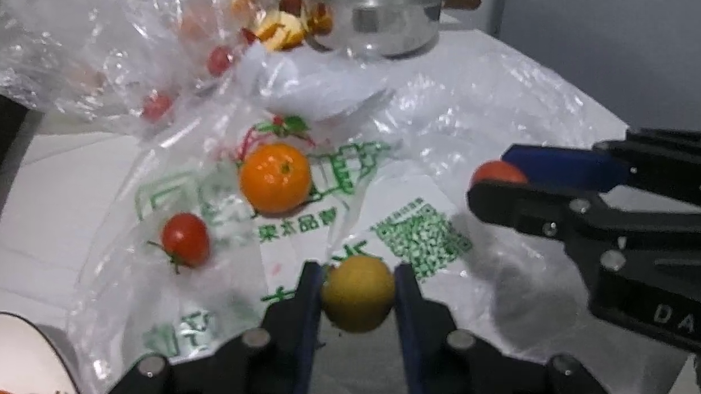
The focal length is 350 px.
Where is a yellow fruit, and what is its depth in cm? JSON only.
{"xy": [357, 294], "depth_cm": 10.4}
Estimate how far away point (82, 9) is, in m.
0.187
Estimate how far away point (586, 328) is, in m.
0.147
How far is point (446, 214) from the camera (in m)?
0.205
